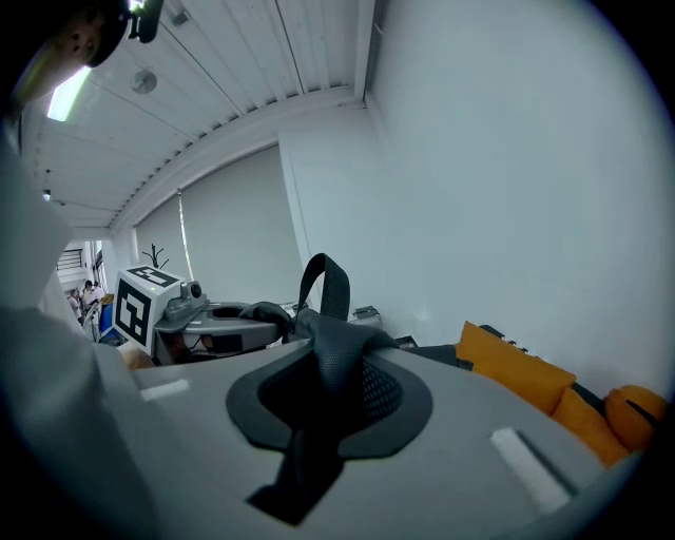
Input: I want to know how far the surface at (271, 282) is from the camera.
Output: roughly 1.85m
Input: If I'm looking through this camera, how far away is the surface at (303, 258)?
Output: roughly 1.64m
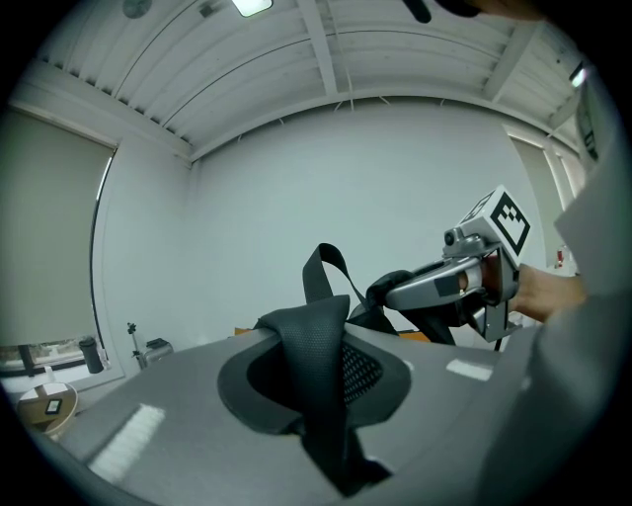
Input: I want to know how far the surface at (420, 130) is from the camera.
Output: roughly 1.07m
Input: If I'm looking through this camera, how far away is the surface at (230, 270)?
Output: roughly 1.42m
